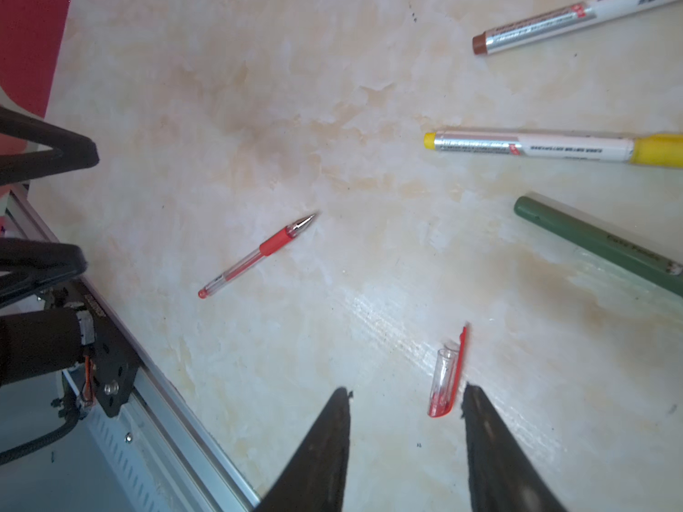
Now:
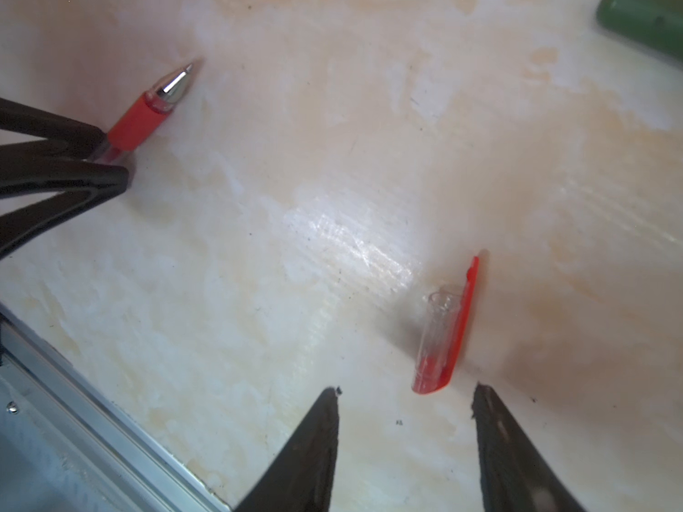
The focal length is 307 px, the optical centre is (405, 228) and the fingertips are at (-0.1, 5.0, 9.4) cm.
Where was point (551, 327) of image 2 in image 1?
[510, 372]
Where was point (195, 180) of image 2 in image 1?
[303, 275]
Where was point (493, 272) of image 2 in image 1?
[474, 336]
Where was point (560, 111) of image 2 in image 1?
[504, 250]
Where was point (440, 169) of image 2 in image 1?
[445, 276]
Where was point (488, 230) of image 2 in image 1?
[471, 311]
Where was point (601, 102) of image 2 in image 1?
[523, 247]
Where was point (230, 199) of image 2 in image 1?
[323, 286]
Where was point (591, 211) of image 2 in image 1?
[525, 304]
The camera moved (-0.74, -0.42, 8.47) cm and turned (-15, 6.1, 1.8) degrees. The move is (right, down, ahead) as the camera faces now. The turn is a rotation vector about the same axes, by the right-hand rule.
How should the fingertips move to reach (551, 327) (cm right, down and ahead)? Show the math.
Same point in image 1: (510, 372)
Lens distortion: small
With the camera's turn undone = (510, 372) rotated by (15, -6.1, -1.8) degrees = (471, 278)
Parallax in x = 471 − 551 = -80 px
Pixels from centre = 471 − 405 = 66 px
Depth = (focal length × move right − pixels from centre × move ahead) ÷ parallax = (307 × (-0.74) − 66 × 8.47) ÷ (-80) = (-227.18 − 559.02) ÷ (-80) = -786.2 ÷ (-80) = 9.8 cm
Right of the camera ≈ 4.6 cm
Down from the camera ≈ 3.0 cm
From the fingertips = (right, down, depth) − fingertips = (4.6, 3.0, 9.8) − (-0.1, 5.0, 9.4) = (4.7, -2.0, 0.4) cm
Is that point where the fingertips would close? maybe
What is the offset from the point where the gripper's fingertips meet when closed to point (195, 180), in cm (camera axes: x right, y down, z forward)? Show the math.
Same point in image 1: (303, 275)
Lens distortion: small
With the camera's turn undone = (303, 275) rotated by (15, -6.1, -1.8) degrees = (266, 198)
Parallax in x = 266 − 195 = 71 px
Pixels from centre = 266 − 405 = -139 px
Depth = (focal length × move right − pixels from centre × move ahead) ÷ parallax = (307 × (-0.74) − (-139) × 8.47) ÷ 71 = (-227.18 − (-1177.33)) ÷ 71 = 950.15 ÷ 71 = 13.4 cm
Right of the camera ≈ -9.2 cm
Down from the camera ≈ -1.9 cm
From the fingertips = (right, down, depth) − fingertips = (-9.2, -1.9, 13.4) − (-0.1, 5.0, 9.4) = (-9.1, -6.9, 4.0) cm
Is that point where the fingertips would close? no
